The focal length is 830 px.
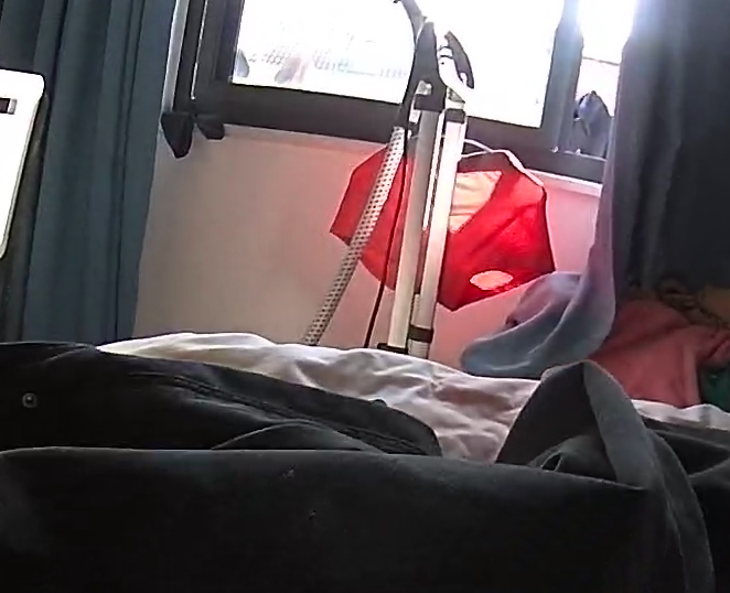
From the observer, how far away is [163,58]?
71.27 inches

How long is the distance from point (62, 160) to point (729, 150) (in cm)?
151.3

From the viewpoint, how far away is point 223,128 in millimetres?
1896

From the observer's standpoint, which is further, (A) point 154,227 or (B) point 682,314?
(A) point 154,227

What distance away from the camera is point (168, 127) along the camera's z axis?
1881mm

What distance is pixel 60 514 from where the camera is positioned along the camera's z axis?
0.294 metres

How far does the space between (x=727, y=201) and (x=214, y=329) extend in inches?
48.52

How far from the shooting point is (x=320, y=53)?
6.568ft

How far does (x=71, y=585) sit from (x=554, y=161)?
5.919 feet

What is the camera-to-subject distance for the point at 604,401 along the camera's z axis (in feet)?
1.388

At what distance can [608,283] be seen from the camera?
156.2 cm

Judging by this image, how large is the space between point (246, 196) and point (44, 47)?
61.7cm

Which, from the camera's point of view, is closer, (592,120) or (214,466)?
(214,466)

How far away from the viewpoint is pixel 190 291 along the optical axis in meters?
1.946

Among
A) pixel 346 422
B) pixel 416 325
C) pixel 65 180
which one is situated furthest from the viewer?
pixel 65 180

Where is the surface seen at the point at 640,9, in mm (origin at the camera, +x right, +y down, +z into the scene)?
(570, -628, 1614)

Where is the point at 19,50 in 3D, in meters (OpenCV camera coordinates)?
(-0.825, -0.625, 1.822)
